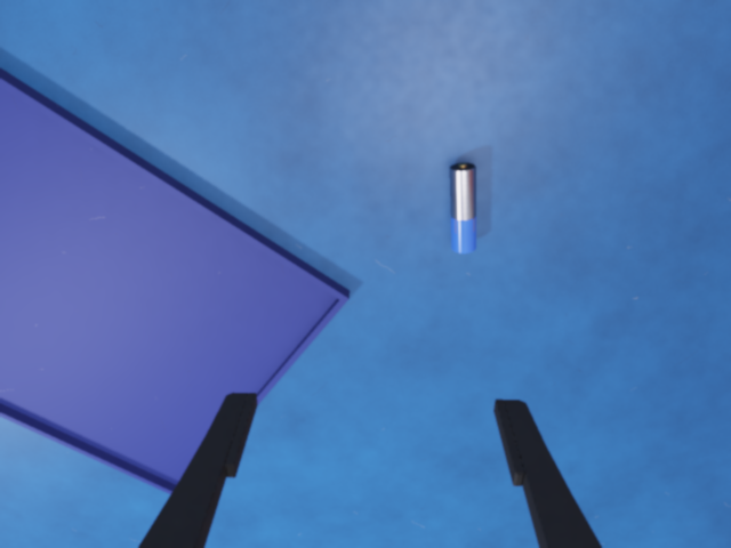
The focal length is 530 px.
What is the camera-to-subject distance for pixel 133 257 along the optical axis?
0.328 m

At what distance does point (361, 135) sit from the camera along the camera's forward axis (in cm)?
29.0

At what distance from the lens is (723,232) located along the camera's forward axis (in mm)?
312

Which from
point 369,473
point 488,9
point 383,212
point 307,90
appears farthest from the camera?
point 369,473

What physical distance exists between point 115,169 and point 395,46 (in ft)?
0.555

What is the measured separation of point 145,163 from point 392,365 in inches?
7.95

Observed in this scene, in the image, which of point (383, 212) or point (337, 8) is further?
point (383, 212)

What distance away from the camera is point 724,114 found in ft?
0.917

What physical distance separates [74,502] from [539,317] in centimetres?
40.9

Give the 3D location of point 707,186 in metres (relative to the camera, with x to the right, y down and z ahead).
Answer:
(0.192, -0.049, 0.299)

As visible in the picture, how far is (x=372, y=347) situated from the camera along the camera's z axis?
14.20 inches

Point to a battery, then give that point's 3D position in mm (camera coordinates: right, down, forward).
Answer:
[463,207], at (54, -37, 294)

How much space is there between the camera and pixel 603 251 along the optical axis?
32.1 cm

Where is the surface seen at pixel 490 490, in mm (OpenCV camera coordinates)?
(101, 174, 427)

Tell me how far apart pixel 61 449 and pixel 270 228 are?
0.265 m

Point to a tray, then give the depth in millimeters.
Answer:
(133, 297), 343 millimeters

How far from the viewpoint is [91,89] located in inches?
11.12

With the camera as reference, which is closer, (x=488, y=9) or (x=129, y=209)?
(x=488, y=9)

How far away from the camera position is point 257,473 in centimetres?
42.5
